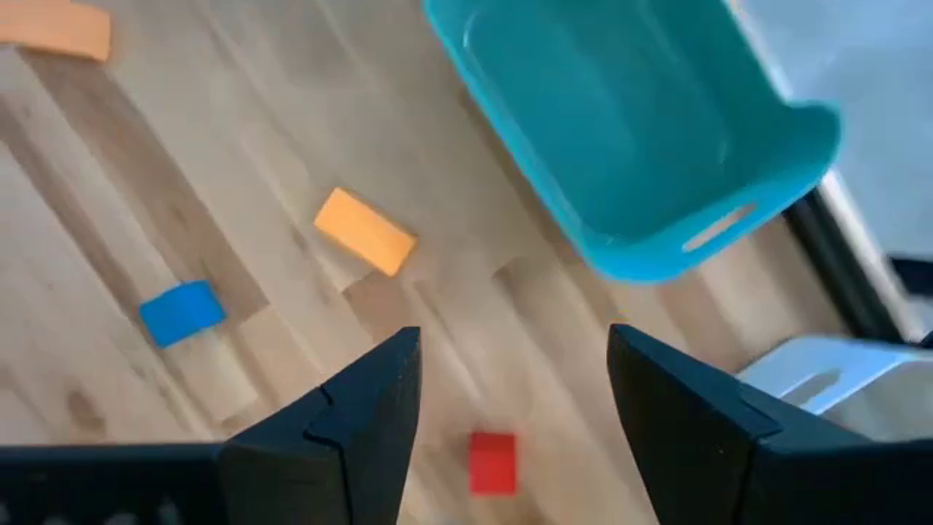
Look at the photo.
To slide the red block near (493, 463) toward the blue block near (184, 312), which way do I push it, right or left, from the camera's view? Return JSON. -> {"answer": "left"}
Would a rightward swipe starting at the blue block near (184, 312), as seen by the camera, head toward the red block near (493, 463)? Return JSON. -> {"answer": "yes"}
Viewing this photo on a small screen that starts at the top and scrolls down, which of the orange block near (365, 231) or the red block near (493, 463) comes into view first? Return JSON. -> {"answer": "the orange block"}
